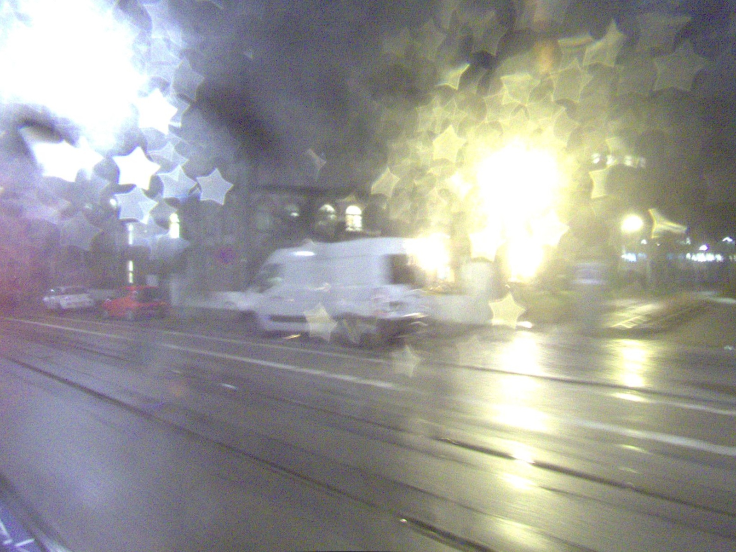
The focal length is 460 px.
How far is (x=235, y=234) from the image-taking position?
3208cm

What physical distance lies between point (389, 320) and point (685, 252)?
156 ft

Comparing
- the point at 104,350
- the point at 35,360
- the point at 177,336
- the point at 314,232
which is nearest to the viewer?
the point at 35,360

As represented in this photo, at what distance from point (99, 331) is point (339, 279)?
33.5ft

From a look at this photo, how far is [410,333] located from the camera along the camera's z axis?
33.9 feet

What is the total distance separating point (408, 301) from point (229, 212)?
25.7 meters

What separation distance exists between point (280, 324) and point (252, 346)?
0.90 m

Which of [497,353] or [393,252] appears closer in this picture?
[497,353]

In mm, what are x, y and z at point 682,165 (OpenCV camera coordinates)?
(15365, -5238, 23030)

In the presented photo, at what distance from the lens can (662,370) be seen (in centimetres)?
806

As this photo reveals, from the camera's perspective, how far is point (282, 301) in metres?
11.9

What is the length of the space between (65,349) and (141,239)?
113ft

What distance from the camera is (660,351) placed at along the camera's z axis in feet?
30.9

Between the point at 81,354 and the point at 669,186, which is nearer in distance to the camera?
the point at 81,354

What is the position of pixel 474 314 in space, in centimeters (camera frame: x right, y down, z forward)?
(314, 110, 1376)

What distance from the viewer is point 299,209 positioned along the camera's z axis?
33.1m

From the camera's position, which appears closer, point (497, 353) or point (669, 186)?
point (497, 353)

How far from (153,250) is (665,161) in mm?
37850

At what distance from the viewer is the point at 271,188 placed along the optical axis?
31.9 m

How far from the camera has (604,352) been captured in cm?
941

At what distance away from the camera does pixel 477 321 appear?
13.7 meters

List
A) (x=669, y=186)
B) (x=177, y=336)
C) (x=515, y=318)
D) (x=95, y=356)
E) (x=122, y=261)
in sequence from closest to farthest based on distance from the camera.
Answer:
(x=95, y=356)
(x=177, y=336)
(x=515, y=318)
(x=669, y=186)
(x=122, y=261)

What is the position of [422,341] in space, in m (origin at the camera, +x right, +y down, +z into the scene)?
(1.20, 1.40, 10.15)
